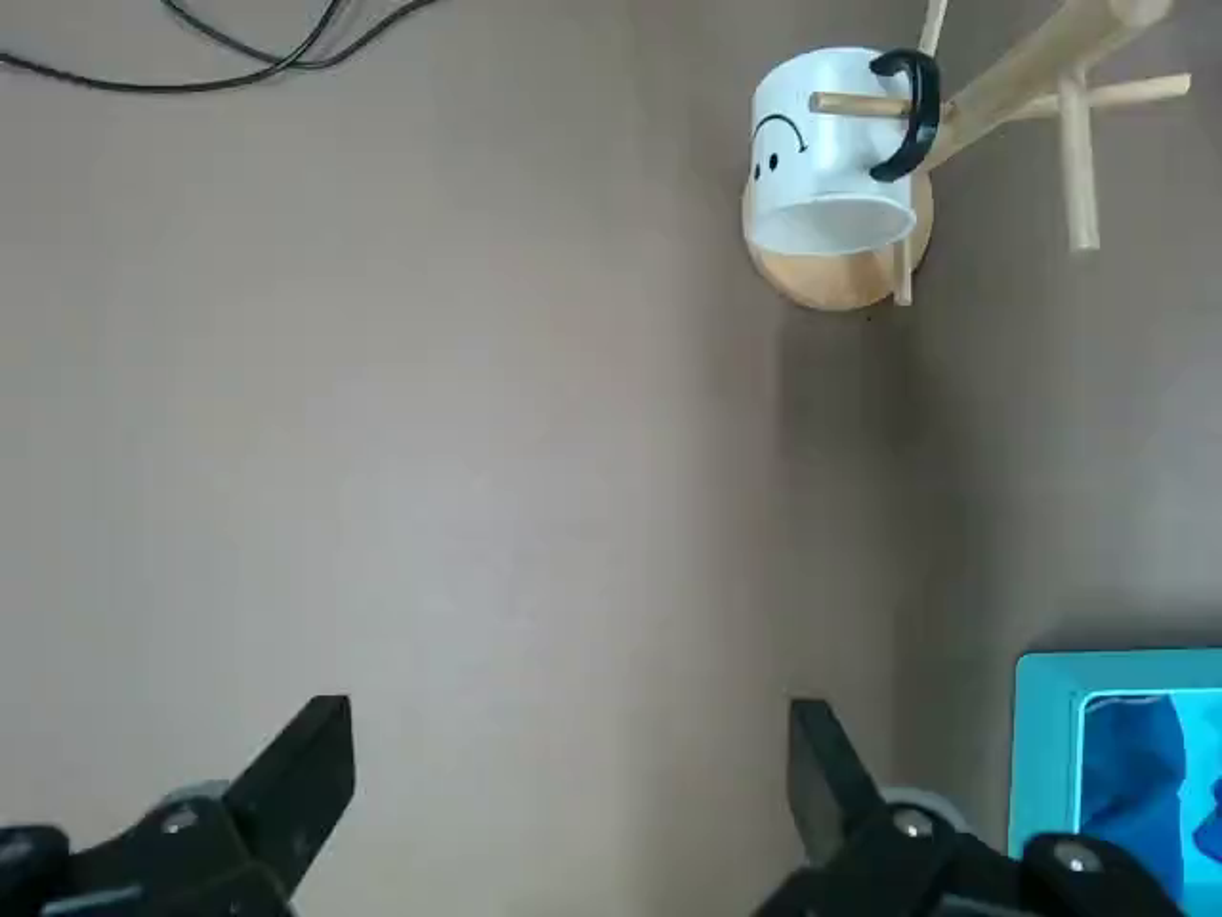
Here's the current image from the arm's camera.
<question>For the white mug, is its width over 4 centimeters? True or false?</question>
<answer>true</answer>
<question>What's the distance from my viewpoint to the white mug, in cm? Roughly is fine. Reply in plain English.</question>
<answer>The white mug lies at roughly 38 centimeters from the camera.</answer>
